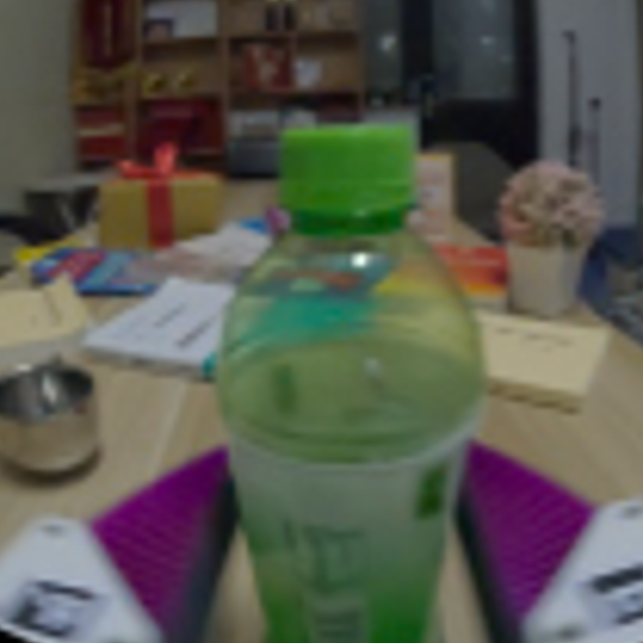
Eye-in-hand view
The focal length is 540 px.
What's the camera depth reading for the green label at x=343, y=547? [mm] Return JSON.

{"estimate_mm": 105}

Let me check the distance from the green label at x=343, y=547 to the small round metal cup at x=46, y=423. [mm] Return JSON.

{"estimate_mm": 242}

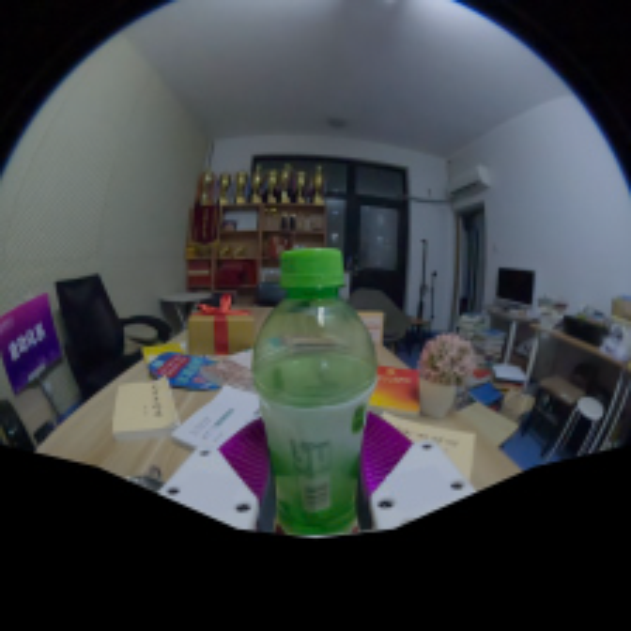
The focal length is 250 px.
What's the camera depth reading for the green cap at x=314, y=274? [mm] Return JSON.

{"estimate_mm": 90}

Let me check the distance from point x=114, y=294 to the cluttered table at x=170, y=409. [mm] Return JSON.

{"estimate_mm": 1788}

